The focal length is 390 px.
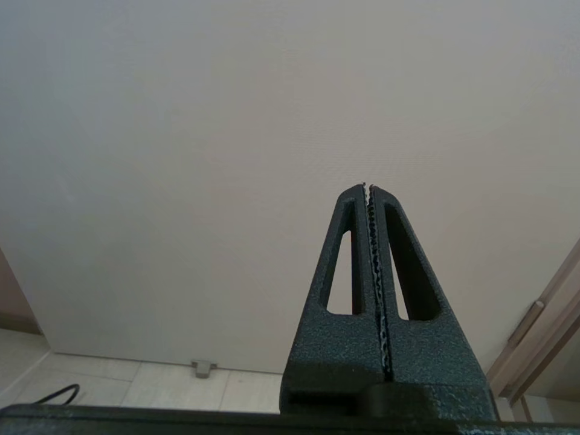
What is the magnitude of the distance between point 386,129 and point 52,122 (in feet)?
1.422

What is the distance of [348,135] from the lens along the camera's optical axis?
48.7 centimetres

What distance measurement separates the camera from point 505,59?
0.405 metres

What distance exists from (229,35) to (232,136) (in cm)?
12.3

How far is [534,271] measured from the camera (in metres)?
0.585

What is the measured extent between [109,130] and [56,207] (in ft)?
0.596

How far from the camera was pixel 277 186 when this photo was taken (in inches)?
21.66

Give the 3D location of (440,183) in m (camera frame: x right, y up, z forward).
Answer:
(0.205, 0.046, 0.510)

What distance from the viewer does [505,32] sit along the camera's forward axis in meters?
0.389

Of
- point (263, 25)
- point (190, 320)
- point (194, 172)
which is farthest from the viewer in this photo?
point (190, 320)

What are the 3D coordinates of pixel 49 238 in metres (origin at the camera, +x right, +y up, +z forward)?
(-0.390, -0.035, 0.670)

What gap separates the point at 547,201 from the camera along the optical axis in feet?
1.650

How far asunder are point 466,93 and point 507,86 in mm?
46

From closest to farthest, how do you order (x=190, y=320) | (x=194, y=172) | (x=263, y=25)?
(x=263, y=25) → (x=194, y=172) → (x=190, y=320)

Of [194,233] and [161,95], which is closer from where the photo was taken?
[161,95]

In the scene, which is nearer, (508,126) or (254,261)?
(508,126)

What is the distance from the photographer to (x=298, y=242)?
0.610 metres

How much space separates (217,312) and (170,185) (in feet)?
0.918

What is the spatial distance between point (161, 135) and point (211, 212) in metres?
0.132

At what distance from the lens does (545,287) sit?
1.972 ft

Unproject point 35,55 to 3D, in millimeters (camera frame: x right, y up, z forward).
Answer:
(-297, 190, 483)

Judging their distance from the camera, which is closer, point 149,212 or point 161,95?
point 161,95

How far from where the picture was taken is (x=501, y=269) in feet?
1.936
